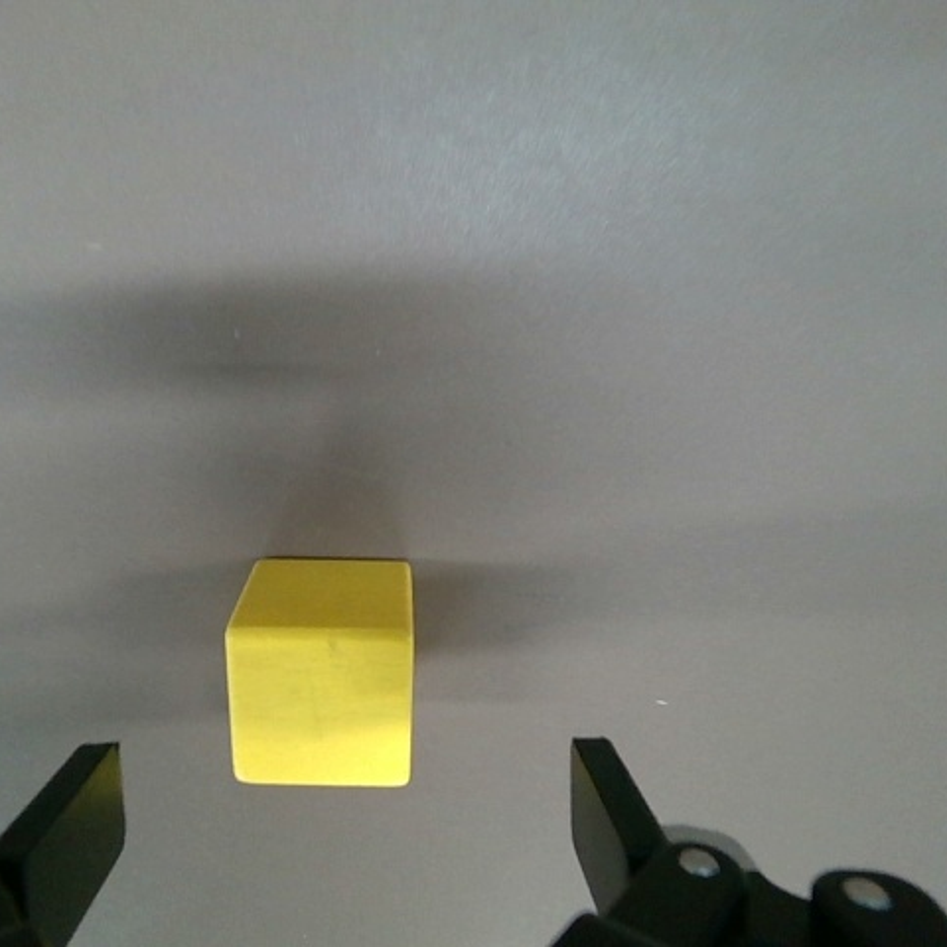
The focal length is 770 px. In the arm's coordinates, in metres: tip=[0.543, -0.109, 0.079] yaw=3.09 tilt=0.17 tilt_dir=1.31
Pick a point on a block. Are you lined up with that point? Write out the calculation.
Block: at (320, 669)
Where the gripper would land: (360, 662)
Gap right in the image ≈ -0.010 m
Gap up in the image ≈ -0.003 m
Image right, in the arm's axes = (cos(yaw), sin(yaw)) = (cos(3.09), sin(3.09)) = (-0.999, 0.052)
Image up, in the arm's axes = (-sin(yaw), cos(yaw)) = (-0.052, -0.999)
Move = gap right × image right + gap up × image up = -0.010 × (-0.999, 0.052) + (-0.003) × (-0.052, -0.999) = (0.010, 0.002) m
New position = tip + move = (0.543, -0.109) + (0.010, 0.002) = (0.553, -0.107) m
Length of the move = √(0.010² + 0.002²) = 0.010 m
Lined up (within 0.02 m)? 0.010 < 0.02, so yes
